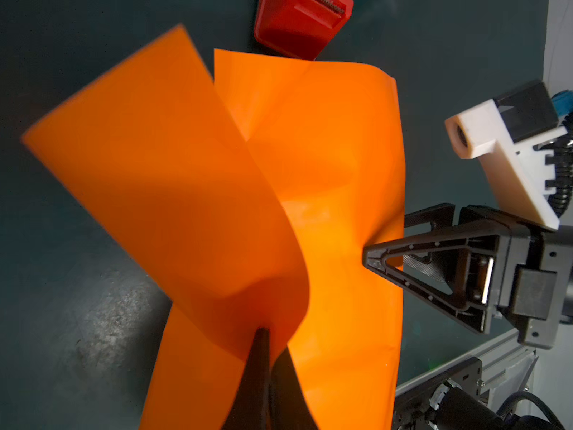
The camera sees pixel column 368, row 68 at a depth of fifteen centimetres.
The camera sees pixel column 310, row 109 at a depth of fourteen centimetres.
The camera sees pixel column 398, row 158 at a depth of eighteen centimetres.
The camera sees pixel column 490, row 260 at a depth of fifteen centimetres.
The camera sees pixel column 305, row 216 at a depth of sixteen centimetres.
